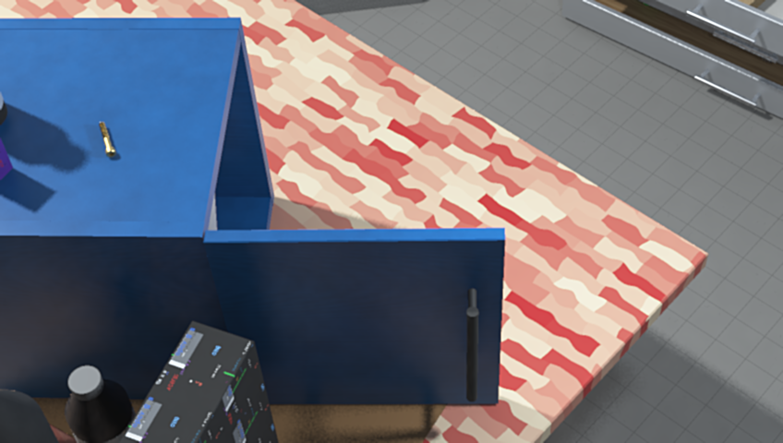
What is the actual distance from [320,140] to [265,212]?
0.470 feet

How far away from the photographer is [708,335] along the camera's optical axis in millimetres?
2107

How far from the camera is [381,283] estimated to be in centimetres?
114.5

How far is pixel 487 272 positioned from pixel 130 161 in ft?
1.147

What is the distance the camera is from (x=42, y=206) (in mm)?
1136

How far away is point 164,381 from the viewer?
1.106 metres

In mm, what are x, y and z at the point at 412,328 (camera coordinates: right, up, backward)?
(20, -103, -1202)

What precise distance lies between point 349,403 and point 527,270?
26.4 cm

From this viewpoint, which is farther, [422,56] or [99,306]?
[422,56]

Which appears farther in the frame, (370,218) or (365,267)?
(370,218)

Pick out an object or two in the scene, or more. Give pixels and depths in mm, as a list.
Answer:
- bottle (97, 408): 1174 mm

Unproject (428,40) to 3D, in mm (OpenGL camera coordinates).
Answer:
(78, 378, -2586)

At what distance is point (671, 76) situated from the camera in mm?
2489

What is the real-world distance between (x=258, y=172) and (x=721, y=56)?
135.9 cm

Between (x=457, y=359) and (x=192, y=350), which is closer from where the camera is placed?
(x=192, y=350)

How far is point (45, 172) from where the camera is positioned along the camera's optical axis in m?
1.162

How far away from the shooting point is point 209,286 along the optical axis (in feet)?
3.823

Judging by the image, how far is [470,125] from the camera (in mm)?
1567
